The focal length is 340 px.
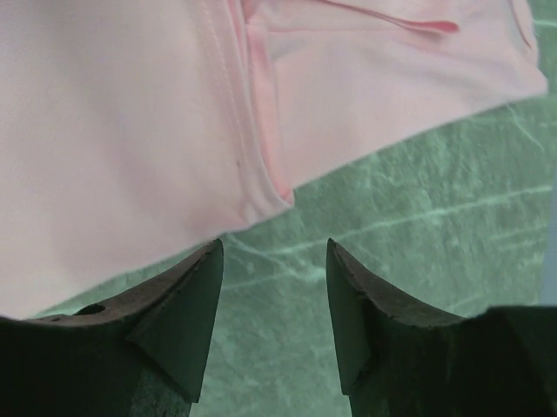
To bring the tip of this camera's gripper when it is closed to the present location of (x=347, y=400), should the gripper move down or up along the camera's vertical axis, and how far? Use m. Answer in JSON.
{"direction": "down", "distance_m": 0.036}

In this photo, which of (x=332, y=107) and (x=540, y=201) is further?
(x=540, y=201)

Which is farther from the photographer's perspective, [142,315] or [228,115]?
[228,115]

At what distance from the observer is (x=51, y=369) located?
47mm

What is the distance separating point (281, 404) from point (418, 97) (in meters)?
0.272

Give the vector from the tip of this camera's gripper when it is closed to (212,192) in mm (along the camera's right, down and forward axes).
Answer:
(-38, -27, 55)

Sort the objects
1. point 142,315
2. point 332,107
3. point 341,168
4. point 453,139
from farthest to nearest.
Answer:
1. point 453,139
2. point 341,168
3. point 332,107
4. point 142,315

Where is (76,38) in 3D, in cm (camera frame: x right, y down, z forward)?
(-9.5, -7.6, 15.3)

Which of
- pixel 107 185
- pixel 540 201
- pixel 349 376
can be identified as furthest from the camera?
pixel 540 201

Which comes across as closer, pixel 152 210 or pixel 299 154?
pixel 152 210

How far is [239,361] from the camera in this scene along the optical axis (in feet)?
0.851

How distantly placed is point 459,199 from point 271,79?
199mm

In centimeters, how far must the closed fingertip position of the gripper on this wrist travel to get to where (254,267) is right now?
9.0

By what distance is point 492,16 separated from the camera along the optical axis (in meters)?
0.238

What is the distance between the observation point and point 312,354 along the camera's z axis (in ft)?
0.948

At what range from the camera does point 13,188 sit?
0.537 ft

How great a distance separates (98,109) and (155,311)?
13.1 cm

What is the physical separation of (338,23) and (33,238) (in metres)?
0.204

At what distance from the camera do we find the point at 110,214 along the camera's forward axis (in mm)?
186

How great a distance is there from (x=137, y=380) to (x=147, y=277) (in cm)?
15.1

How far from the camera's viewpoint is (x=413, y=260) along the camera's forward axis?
0.980ft

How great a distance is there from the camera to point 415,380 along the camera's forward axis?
0.177ft

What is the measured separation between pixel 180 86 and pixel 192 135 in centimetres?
2.6

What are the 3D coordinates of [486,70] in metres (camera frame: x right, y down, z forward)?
(0.148, -0.100, 0.250)

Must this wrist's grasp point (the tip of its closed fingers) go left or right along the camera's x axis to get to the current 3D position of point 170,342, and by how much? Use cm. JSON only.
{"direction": "left", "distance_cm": 2.3}

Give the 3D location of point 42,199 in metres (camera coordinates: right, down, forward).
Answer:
(-0.122, -0.004, 0.170)

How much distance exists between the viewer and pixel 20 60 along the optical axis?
0.149m
